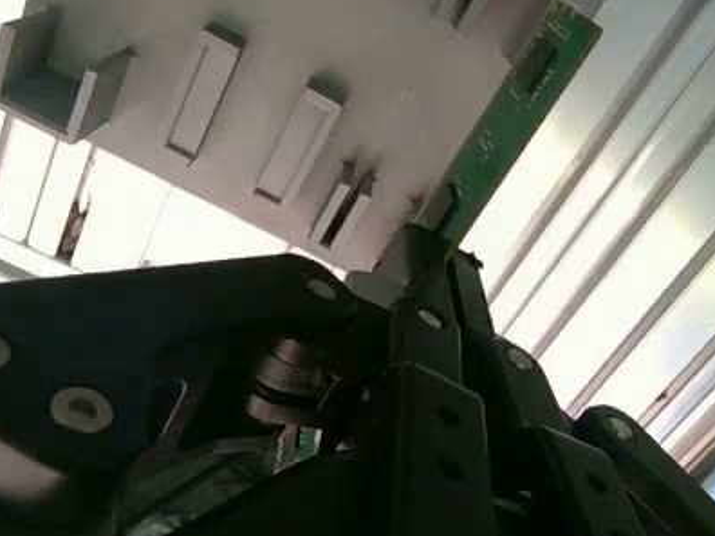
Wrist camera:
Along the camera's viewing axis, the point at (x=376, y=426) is 0.096m out.
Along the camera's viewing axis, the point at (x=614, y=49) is 0.302m out.
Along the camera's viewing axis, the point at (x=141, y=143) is 0.329m out.
